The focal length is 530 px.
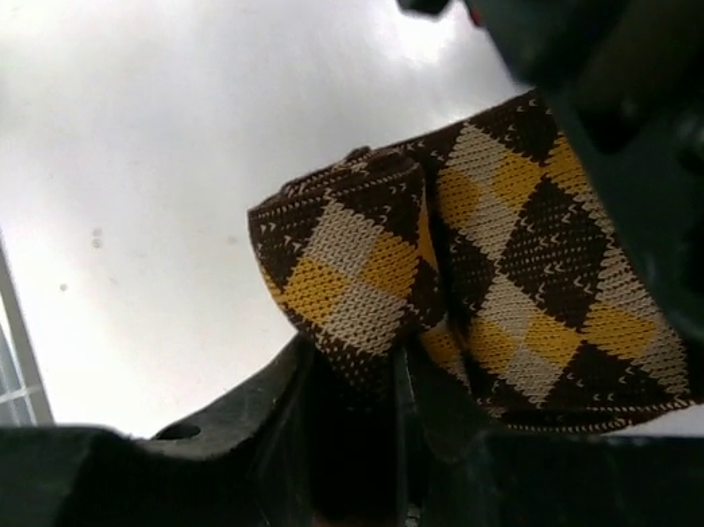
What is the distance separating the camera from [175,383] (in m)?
0.230

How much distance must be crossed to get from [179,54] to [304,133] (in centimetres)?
6.3

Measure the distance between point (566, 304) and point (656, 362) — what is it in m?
0.022

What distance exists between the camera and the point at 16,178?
0.879 feet

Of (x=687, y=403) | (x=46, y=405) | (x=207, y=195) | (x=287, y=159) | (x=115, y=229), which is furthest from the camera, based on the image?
(x=46, y=405)

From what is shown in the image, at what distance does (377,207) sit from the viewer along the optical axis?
12.0cm

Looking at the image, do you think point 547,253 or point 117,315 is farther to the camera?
point 117,315

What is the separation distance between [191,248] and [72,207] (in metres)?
0.078

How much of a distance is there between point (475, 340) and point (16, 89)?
248 millimetres

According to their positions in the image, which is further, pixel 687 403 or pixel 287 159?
pixel 287 159

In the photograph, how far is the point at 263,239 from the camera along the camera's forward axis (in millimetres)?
123

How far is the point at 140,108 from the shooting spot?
0.211m

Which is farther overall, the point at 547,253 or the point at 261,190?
the point at 261,190

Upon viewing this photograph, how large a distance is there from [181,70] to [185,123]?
0.74 inches

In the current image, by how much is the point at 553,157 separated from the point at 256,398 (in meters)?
0.085

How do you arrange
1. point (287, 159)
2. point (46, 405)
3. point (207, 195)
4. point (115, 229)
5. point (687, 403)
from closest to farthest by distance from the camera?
point (687, 403)
point (287, 159)
point (207, 195)
point (115, 229)
point (46, 405)

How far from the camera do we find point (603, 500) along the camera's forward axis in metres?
0.030

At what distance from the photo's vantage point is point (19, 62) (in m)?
0.250

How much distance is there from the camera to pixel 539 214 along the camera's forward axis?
122 millimetres

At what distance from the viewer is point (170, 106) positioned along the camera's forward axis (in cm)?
20.3

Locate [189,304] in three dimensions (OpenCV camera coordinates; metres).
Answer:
(-0.066, 0.016, 0.217)

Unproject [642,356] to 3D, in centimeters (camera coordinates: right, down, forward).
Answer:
(6.4, 2.1, 11.3)

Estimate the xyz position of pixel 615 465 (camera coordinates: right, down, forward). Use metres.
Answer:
(0.016, 0.012, 0.031)
